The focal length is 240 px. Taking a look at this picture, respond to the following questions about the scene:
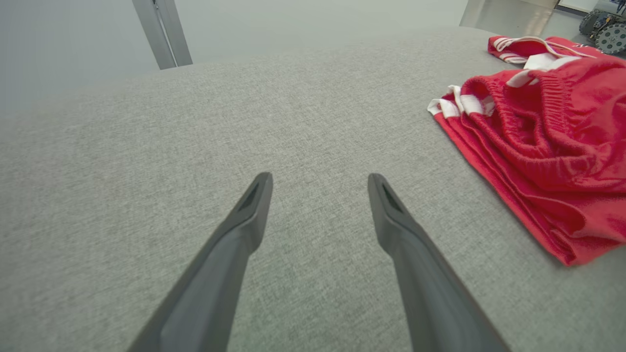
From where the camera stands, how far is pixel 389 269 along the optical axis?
0.117 m

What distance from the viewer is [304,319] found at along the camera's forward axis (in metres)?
0.101

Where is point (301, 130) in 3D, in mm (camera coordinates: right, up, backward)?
(-9, 29, -184)

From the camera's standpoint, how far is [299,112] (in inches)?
7.95

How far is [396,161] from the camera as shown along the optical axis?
0.545 ft

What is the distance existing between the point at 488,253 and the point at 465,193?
3.9 cm

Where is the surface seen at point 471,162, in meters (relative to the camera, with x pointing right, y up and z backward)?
(0.112, 0.004, -0.168)

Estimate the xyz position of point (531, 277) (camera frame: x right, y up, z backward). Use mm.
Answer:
(114, -58, -120)

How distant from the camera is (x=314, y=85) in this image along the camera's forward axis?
0.239 metres

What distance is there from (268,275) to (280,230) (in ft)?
0.077

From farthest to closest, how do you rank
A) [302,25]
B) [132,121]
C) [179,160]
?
1. [302,25]
2. [132,121]
3. [179,160]

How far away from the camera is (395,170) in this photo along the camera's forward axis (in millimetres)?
160

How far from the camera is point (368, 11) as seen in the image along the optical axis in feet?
2.280

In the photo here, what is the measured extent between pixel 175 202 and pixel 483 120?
0.224 meters

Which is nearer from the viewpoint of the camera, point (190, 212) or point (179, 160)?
point (190, 212)

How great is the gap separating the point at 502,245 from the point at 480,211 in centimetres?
2.1

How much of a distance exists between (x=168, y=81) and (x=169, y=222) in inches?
7.28

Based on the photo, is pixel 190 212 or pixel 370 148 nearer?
pixel 190 212

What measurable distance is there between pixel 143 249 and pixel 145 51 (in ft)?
1.839

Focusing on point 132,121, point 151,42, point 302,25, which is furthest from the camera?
point 302,25

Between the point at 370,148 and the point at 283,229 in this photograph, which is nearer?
the point at 283,229

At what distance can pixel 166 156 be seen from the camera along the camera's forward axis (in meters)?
0.161

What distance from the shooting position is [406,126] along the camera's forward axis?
194 millimetres
